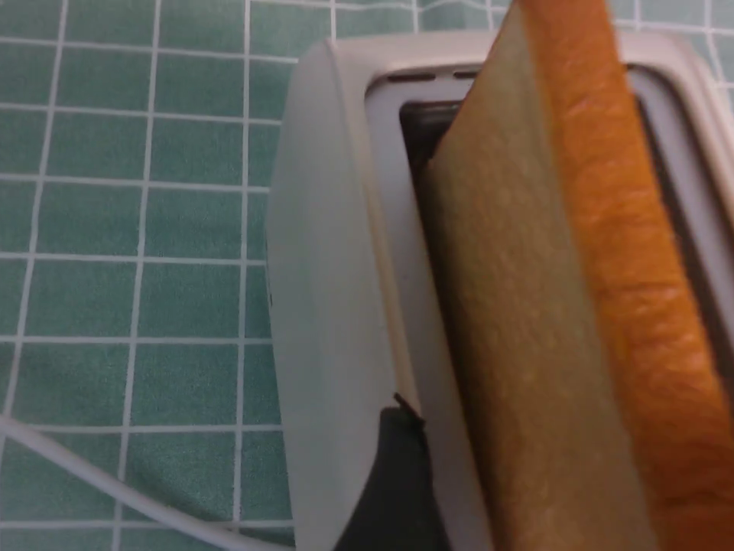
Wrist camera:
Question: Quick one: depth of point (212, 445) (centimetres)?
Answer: 29.8 centimetres

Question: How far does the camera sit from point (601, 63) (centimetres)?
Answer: 11.6 centimetres

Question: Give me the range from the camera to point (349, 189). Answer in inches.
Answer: 6.4 inches

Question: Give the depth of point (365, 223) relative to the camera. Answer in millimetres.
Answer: 159 millimetres

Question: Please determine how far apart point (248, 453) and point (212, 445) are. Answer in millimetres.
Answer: 16 millimetres

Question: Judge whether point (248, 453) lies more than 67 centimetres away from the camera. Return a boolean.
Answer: false

